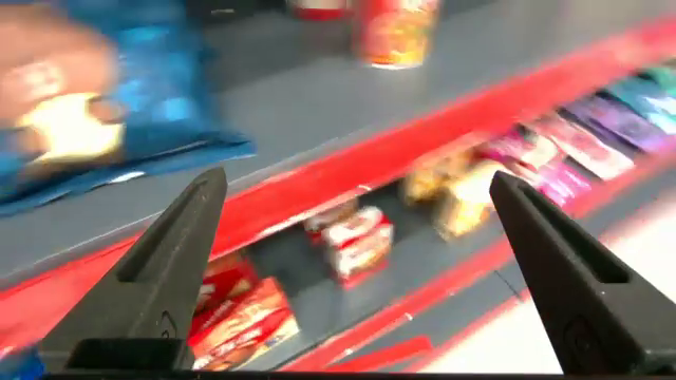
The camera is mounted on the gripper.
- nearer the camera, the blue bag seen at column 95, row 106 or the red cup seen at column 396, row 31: blue bag
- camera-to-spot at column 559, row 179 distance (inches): 30.9
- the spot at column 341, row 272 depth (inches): 23.4
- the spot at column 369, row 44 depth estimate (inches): 13.2
